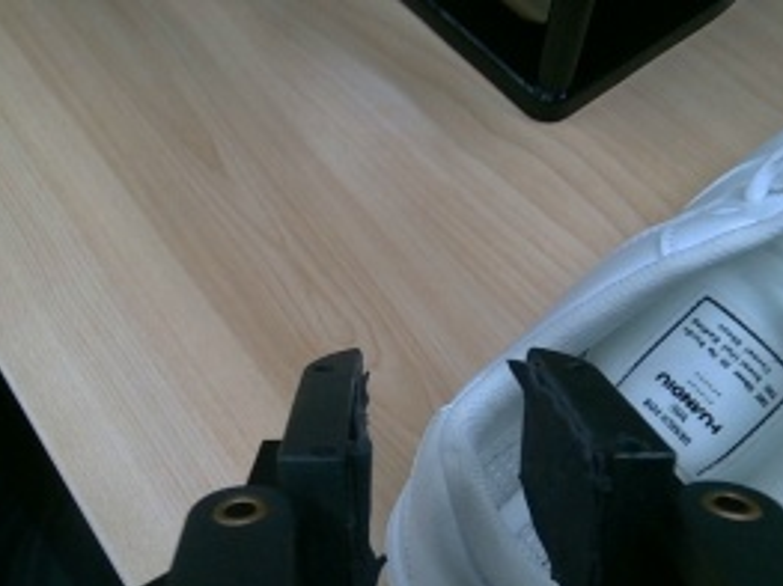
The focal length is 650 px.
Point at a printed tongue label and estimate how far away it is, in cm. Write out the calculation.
Position in the image: (707, 385)
Endpoints: (657, 342), (748, 432)
Size in the image = √((748 − 657)² + (432 − 342)²) = 128 px
Real size ≈ 3.4 cm
Depth = focal length × real size ÷ size in the image = 650 × 3.4 ÷ 128 = 17.3 cm
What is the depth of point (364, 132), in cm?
29.4
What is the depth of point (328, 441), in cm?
7.8
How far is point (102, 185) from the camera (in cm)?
28.9
